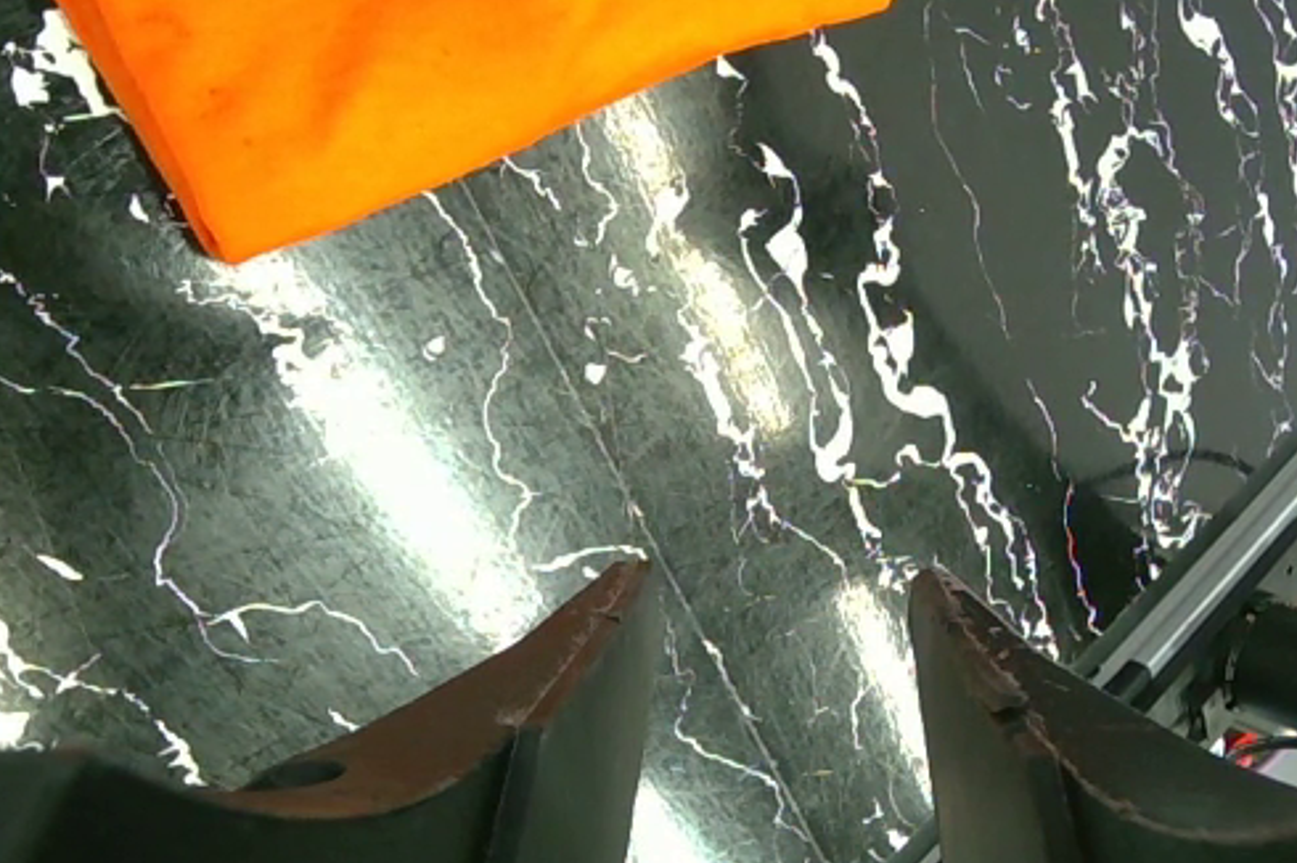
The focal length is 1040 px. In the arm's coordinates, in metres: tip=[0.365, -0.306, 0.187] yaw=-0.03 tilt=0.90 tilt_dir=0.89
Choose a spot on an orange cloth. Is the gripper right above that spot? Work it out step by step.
Orange cloth: at (334, 6)
Spot straight below the gripper: (405, 421)
Offset right in the image ≈ -0.020 m
Offset up in the image ≈ 0.099 m
Image right, in the arm's axes = (cos(yaw), sin(yaw)) = (cos(-0.03), sin(-0.03)) = (1.000, -0.030)
Image up, in the arm's axes = (-sin(yaw), cos(yaw)) = (0.030, 1.000)
Move = offset right · image right + offset up · image up = -0.020 · (1.000, -0.030) + 0.099 · (0.030, 1.000) = (-0.017, 0.100) m
Target = tip + move = (0.365, -0.306) + (-0.017, 0.100) = (0.348, -0.206) m
Length of the move = √((-0.017)² + 0.100²) = 0.101 m
Lined up (within 0.02 m)? 0.101 ≥ 0.02, so no
